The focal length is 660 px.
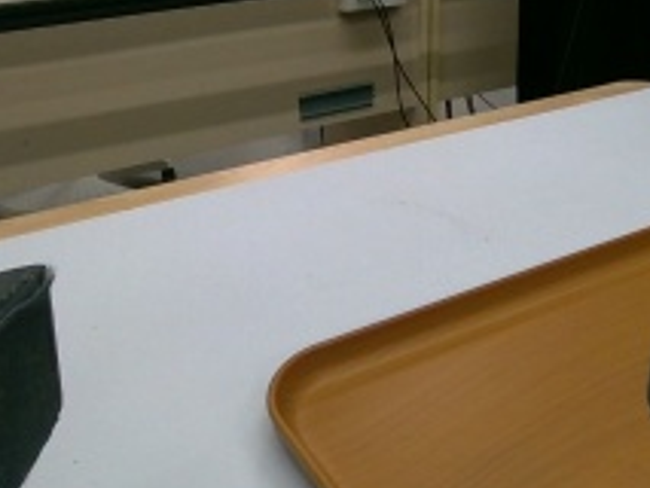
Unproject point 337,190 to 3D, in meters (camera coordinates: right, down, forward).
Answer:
(0.007, -0.035, 0.445)

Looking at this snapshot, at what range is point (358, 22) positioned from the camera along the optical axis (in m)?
1.553

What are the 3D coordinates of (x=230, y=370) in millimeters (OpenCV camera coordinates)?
(-39, 52, 268)

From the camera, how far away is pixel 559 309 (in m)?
0.292

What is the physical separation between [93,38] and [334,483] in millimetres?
1281

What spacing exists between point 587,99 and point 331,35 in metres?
0.950

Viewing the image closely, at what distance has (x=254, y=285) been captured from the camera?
333 mm

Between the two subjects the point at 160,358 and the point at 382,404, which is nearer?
the point at 382,404

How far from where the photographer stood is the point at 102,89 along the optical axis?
4.413ft

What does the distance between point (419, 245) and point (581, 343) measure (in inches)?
4.51

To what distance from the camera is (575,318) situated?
28.5cm

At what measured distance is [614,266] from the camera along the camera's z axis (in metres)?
0.321

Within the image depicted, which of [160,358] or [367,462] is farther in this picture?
[160,358]

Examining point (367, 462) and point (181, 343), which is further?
point (181, 343)

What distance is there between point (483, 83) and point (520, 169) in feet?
4.567

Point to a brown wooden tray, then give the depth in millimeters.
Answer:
(550, 449), 216 millimeters

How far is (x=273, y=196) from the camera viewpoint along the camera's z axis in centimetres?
44.4

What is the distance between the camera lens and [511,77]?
1807 mm
